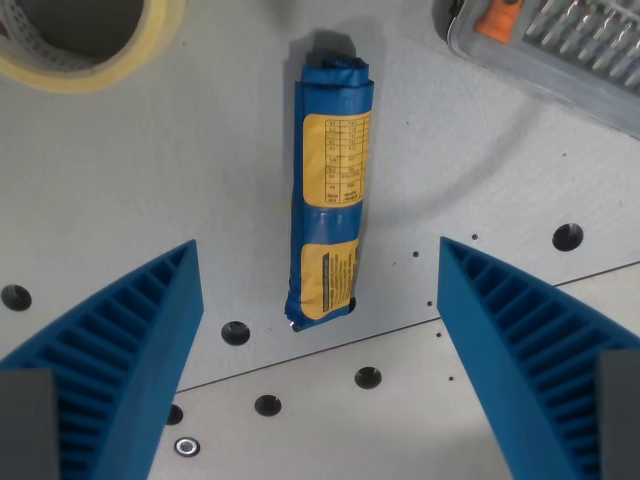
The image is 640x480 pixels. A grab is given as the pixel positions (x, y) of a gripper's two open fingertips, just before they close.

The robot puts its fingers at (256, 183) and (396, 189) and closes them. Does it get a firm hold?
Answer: Yes

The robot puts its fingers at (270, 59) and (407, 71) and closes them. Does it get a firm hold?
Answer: No

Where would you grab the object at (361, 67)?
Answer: [[271, 195], [379, 200]]

